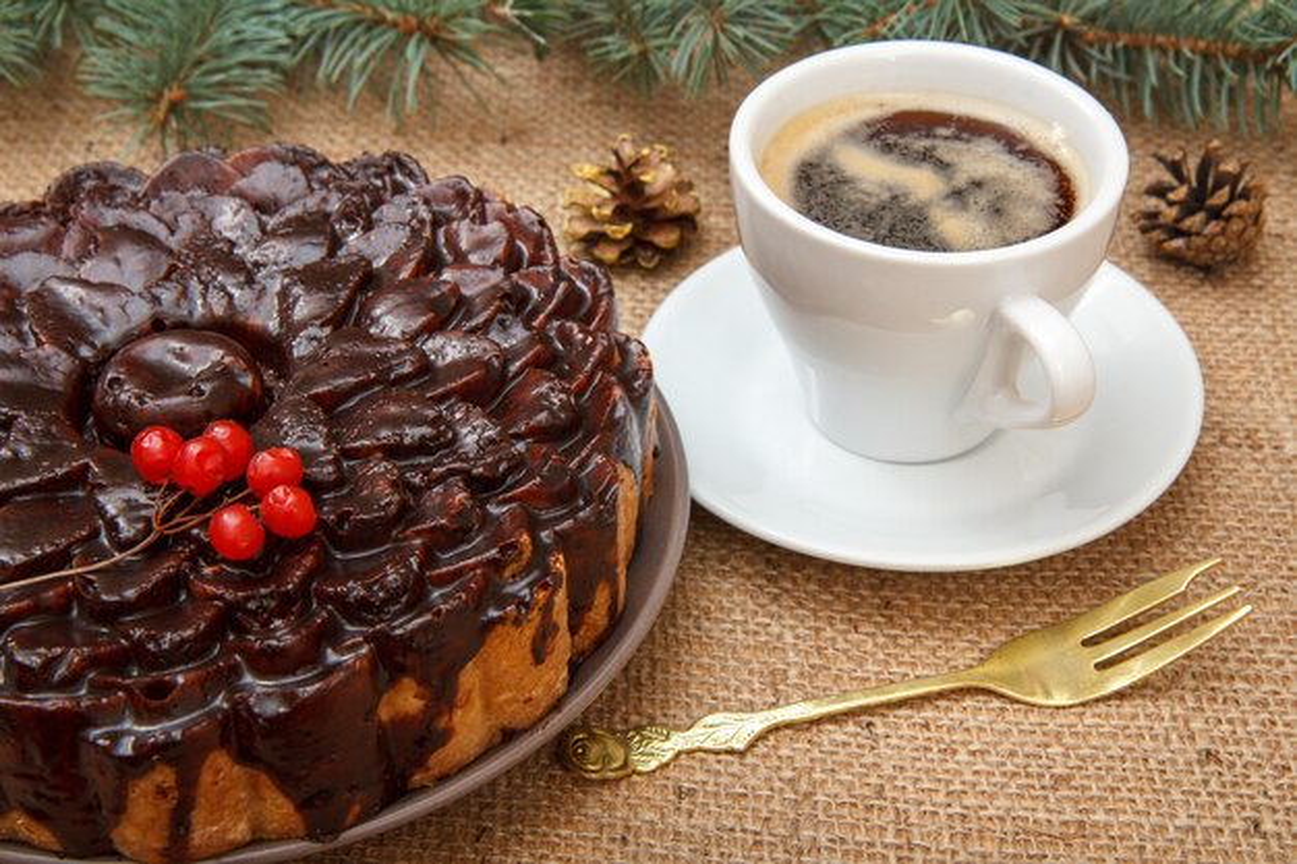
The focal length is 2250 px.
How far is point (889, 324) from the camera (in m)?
0.495
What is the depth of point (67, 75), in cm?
68.0
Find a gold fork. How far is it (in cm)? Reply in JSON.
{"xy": [1001, 672], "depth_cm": 49.4}
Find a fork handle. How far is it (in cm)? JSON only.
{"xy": [730, 728], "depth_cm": 48.6}
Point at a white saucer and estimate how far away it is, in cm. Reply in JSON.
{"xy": [923, 498], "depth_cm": 52.6}
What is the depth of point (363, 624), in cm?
42.7
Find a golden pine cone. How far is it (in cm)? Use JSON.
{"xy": [630, 208], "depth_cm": 60.5}
